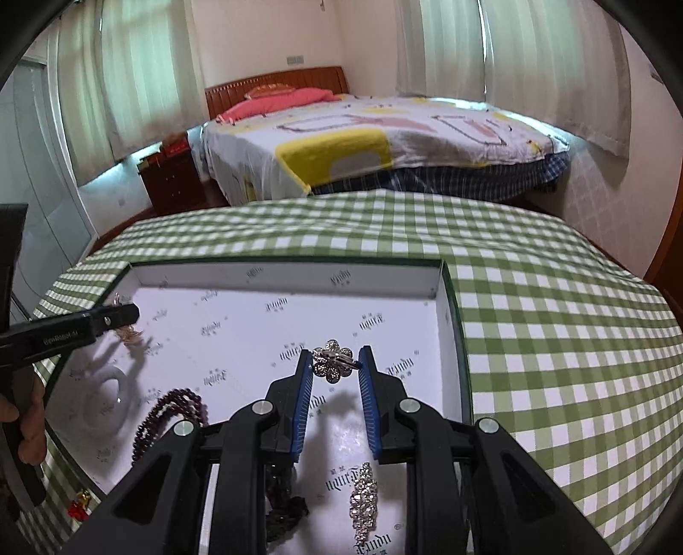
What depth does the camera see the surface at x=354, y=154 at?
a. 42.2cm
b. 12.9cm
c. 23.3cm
a. 42.2cm
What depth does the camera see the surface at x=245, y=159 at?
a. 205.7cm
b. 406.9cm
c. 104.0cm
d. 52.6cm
d. 52.6cm
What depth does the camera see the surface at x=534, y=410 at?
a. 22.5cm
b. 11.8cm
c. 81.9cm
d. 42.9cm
b. 11.8cm
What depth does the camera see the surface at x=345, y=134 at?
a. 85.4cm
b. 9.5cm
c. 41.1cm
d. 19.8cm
c. 41.1cm
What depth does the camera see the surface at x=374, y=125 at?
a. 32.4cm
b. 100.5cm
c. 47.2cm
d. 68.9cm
c. 47.2cm
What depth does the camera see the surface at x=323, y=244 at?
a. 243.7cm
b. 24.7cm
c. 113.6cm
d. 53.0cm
b. 24.7cm
